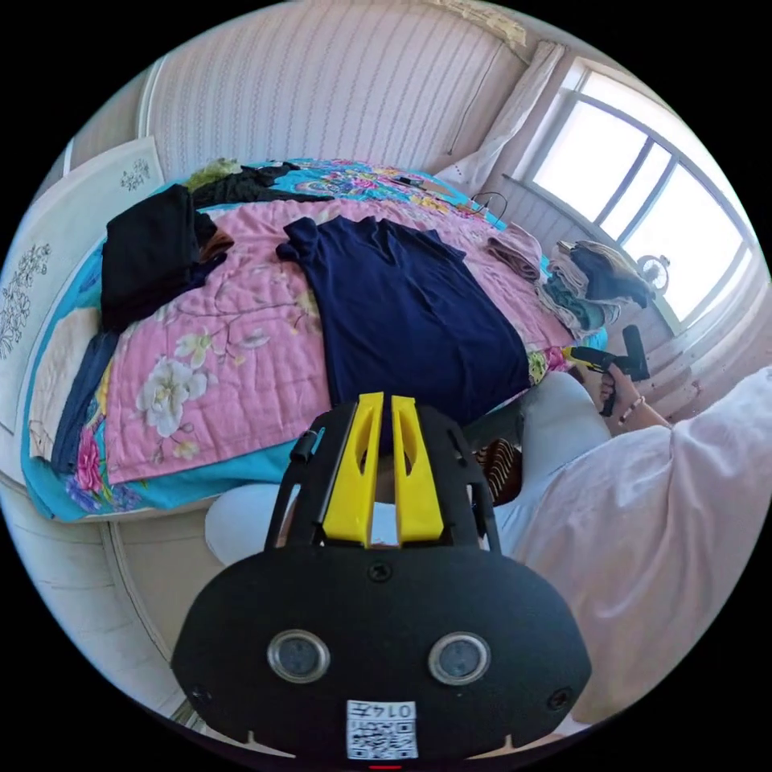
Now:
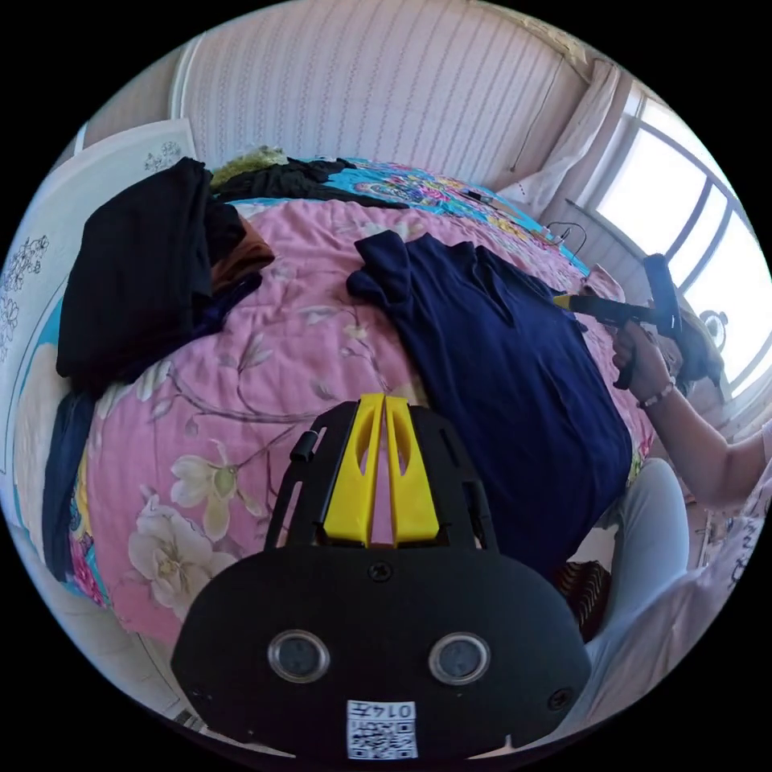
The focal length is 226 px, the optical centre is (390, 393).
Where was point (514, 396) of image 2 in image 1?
[380, 298]
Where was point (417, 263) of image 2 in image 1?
[327, 235]
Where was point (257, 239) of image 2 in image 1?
[223, 233]
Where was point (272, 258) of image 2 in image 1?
[232, 243]
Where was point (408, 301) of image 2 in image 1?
[311, 254]
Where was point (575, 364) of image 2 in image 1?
[452, 285]
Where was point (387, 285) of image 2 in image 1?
[300, 249]
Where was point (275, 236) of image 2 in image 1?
[234, 230]
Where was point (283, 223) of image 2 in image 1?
[239, 221]
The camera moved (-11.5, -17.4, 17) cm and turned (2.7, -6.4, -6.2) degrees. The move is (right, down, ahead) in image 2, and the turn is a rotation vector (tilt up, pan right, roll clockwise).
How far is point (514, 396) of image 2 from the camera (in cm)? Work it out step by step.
Same point in image 1: (380, 298)
Lens distortion: too large to triangulate
Depth by eye ≈ 27.2 cm
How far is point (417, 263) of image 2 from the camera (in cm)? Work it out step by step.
Same point in image 1: (327, 235)
Lens distortion: too large to triangulate
Depth by eye ≈ 36.3 cm
